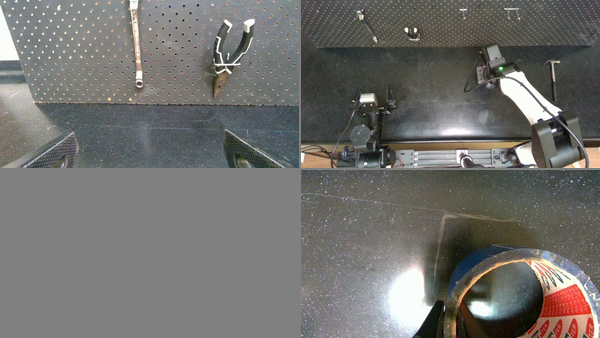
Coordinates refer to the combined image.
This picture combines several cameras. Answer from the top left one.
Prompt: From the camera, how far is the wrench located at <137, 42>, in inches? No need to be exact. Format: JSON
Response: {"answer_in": 12}

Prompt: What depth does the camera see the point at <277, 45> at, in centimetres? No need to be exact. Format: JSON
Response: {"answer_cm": 29}

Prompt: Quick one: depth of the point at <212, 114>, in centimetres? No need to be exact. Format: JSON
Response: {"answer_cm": 32}

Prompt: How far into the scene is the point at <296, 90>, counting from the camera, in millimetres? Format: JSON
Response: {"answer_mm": 317}

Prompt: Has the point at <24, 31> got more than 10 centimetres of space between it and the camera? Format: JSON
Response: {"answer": true}

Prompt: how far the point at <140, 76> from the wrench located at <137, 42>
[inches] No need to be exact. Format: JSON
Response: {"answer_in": 3}

